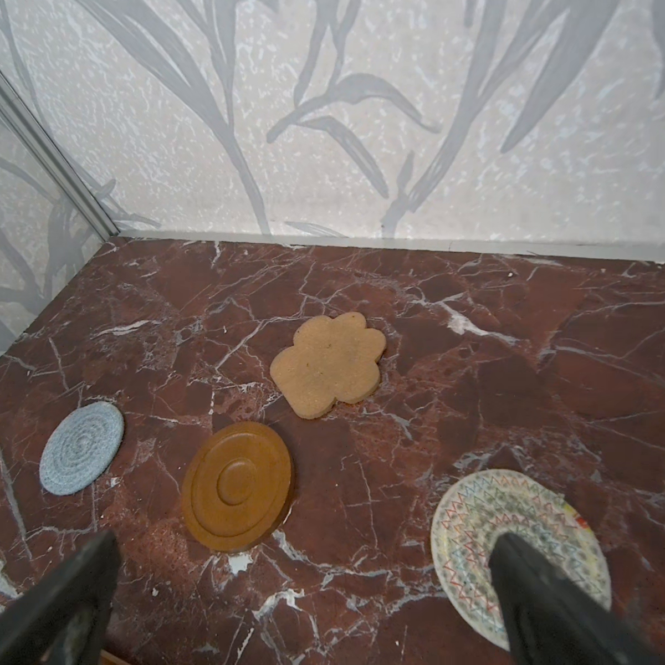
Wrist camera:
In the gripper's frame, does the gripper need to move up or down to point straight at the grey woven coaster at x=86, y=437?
down

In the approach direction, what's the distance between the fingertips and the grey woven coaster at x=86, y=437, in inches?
roughly 11.2 in

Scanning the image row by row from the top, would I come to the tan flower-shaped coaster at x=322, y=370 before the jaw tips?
yes

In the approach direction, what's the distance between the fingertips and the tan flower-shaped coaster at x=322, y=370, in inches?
roughly 10.8 in

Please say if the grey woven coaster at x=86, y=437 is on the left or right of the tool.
left

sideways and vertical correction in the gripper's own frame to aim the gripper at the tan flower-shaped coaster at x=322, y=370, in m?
right by 0.028 m, down by 0.121 m

